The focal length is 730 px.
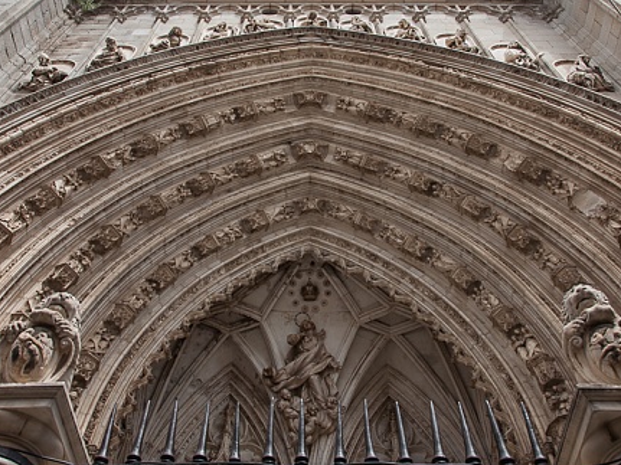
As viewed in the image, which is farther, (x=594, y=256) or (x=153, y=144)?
(x=153, y=144)

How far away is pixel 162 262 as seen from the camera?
8.25m

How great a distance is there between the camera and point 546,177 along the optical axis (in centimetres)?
812

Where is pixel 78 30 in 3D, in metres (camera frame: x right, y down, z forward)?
(-3.63, -3.15, 11.37)

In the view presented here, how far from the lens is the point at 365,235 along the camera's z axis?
362 inches

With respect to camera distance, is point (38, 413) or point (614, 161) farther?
point (614, 161)

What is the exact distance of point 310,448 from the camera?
8.08 metres

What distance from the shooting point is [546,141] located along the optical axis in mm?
8261

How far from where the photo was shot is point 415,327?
9564 mm

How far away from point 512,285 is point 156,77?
5.08 meters

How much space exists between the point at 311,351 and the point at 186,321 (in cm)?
174

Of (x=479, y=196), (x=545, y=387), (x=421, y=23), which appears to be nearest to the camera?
(x=545, y=387)

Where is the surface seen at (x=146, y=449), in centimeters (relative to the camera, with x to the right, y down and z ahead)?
(-179, 237, 816)

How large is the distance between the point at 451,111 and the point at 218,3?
5097 mm

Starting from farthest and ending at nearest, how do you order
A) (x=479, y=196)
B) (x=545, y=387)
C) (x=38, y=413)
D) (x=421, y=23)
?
(x=421, y=23) → (x=479, y=196) → (x=545, y=387) → (x=38, y=413)

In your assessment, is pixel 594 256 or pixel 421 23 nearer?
pixel 594 256

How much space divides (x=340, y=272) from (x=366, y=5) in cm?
502

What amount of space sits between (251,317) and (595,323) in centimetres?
598

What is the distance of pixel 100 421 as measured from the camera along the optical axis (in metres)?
6.90

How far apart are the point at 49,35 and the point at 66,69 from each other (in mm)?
1412

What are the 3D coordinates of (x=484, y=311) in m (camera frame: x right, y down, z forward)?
(1.86, 0.84, 7.81)

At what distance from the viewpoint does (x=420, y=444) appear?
333 inches

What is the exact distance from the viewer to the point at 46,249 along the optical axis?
7.40 m
